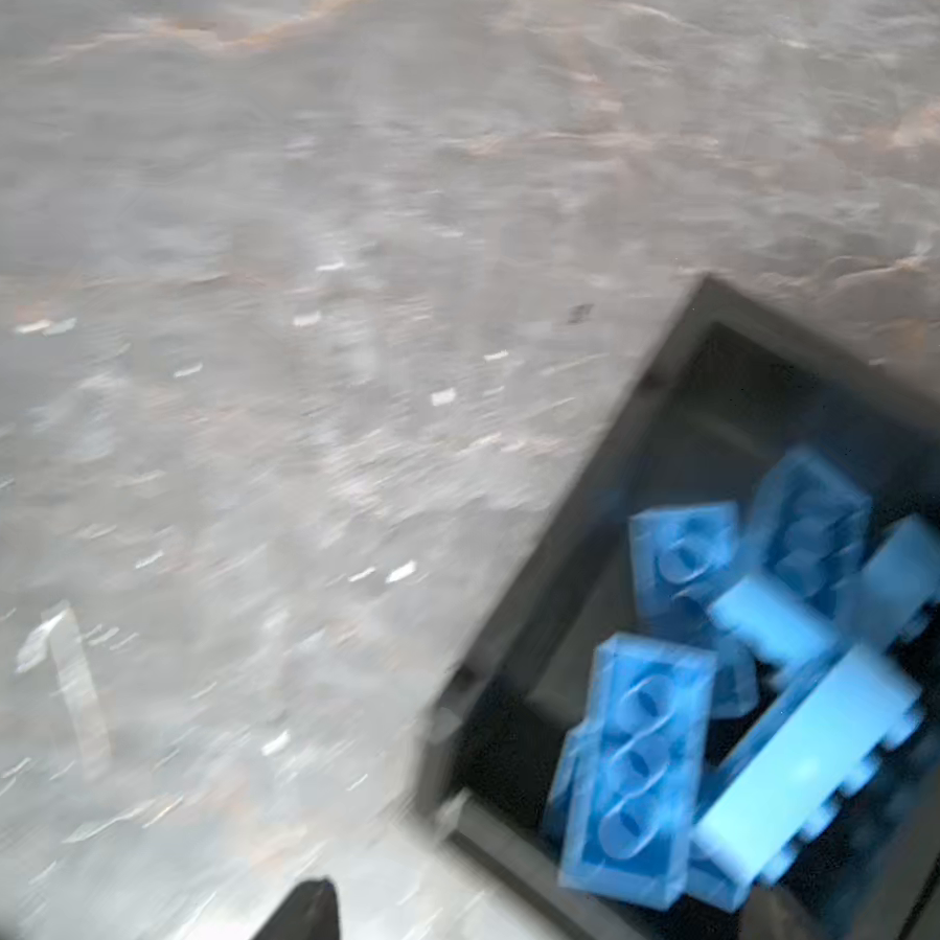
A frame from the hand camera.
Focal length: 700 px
From the camera's view, to reach the blue lego at pixel x=636, y=773, which way must the blue brick at pixel x=810, y=507 travel horizontally?
(a) left (b) right
(a) left
Where is the blue brick at pixel x=810, y=507 vertically in the frame compared to the blue lego at pixel x=636, y=773, up or down?
(a) up (b) down
(a) up
Would the blue lego at pixel x=636, y=773 turn out too wide for fingers spreading to 2 centimetres?
(a) No (b) Yes
(b) Yes
